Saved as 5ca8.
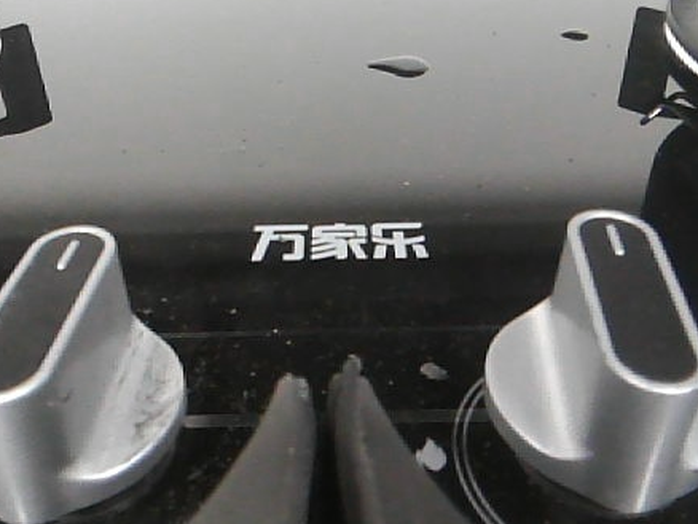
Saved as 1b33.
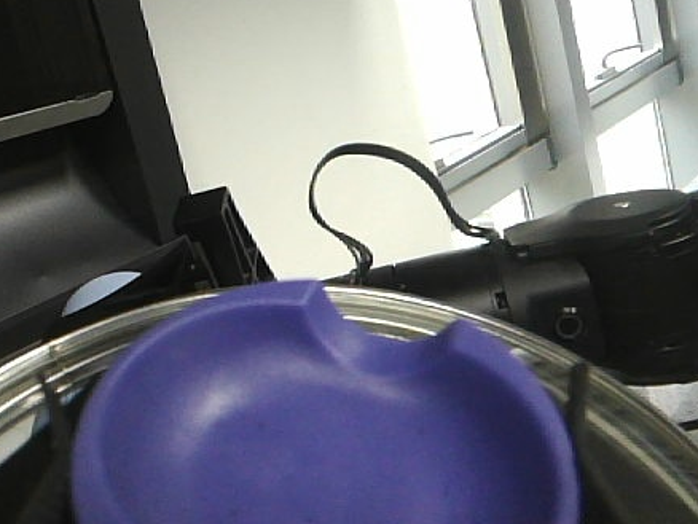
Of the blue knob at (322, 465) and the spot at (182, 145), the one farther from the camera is the spot at (182, 145).
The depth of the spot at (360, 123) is 76.8 centimetres.
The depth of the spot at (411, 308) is 19.7 centimetres.
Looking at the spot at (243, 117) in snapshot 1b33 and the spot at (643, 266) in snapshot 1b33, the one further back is the spot at (243, 117) in snapshot 1b33.
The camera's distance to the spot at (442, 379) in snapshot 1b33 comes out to 11.2 centimetres.
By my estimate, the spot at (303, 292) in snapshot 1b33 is 12.0 centimetres from the camera.
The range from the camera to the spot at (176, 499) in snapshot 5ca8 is 15.2 centimetres.
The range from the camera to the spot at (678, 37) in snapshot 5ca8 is 30.0 centimetres.
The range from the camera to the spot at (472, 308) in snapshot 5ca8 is 19.4 centimetres.
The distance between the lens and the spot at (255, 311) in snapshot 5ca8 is 19.3 centimetres.
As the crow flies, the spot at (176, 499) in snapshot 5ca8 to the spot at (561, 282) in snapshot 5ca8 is 8.4 centimetres.
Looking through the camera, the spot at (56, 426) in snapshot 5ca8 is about 12.6 centimetres away.
